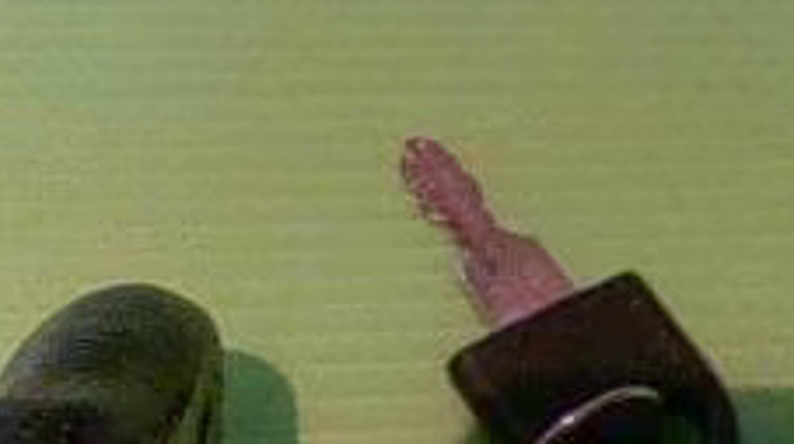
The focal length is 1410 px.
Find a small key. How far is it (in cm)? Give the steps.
Location: (610, 417)
Opposite edges: (449, 365), (651, 296)
Span in pixels = √((651 - 449)² + (365 - 296)²) = 213 px
Physical span ≈ 1.8 cm
Depth = focal length · physical span / span in pixels = 1410 · 1.8 / 213 = 11.9 cm
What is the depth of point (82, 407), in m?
0.076
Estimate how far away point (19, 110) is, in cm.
12.8
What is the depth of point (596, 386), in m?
0.114
